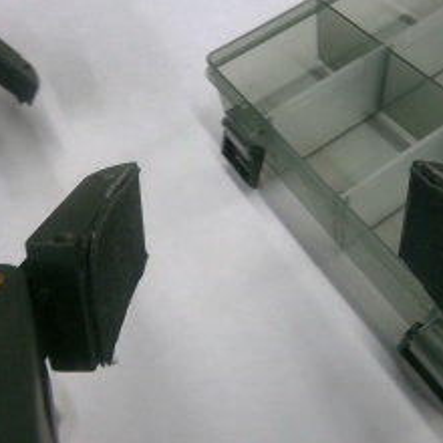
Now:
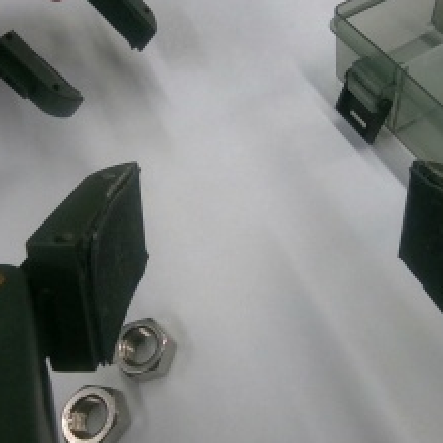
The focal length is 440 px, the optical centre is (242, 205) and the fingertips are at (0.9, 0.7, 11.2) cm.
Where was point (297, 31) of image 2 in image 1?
[193, 71]
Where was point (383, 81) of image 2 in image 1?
[252, 130]
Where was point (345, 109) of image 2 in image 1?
[230, 155]
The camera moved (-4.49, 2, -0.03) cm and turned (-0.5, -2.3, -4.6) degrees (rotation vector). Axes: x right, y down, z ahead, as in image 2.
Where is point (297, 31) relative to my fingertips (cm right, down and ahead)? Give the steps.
Match in image 1: (193, 71)
Lens distortion: small
Corrected for the turn = (193, 71) rotated by (0.5, 2.3, 4.6) degrees = (222, 64)
Disparity in x = 222 - 297 = -75 px
Pixels from centre = 222 - 242 = -20 px
Depth = (focal length * move right - pixels from centre * move ahead) / disparity = (440 * (-4.49) - (-20) * (-0.03)) / (-75) = (-1975.6 - 0.6) / (-75) = -1976.2 / (-75) = 26.3 cm
Right of the camera = (x - centre x) * depth / focal length = (297 - 242) * 26.3 / 440 = 3.3 cm
Down from the camera = (y - centre y) * depth / focal length = (31 - 205) * 26.3 / 440 = -10.4 cm
From the fingertips = (right, down, depth) - fingertips = (3.3, -10.4, 26.3) - (0.9, 0.7, 11.2) = (2.4, -11.1, 15.1) cm
Between the fingers? no
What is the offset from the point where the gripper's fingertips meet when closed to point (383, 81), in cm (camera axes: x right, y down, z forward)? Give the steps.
Match in image 1: (252, 130)
Lens distortion: small
Corrected for the turn = (252, 130) rotated by (0.5, 2.3, 4.6) degrees = (276, 128)
Disparity in x = 276 - 383 = -107 px
Pixels from centre = 276 - 242 = 34 px
Depth = (focal length * move right - pixels from centre * move ahead) / disparity = (440 * (-4.49) - 34 * (-0.03)) / (-107) = (-1975.6 - (-1.02)) / (-107) = -1974.58 / (-107) = 18.5 cm
Right of the camera = (x - centre x) * depth / focal length = (383 - 242) * 18.5 / 440 = 5.9 cm
Down from the camera = (y - centre y) * depth / focal length = (81 - 205) * 18.5 / 440 = -5.2 cm
From the fingertips = (right, down, depth) - fingertips = (5.9, -5.2, 18.5) - (0.9, 0.7, 11.2) = (5.0, -5.9, 7.3) cm
Between the fingers? no
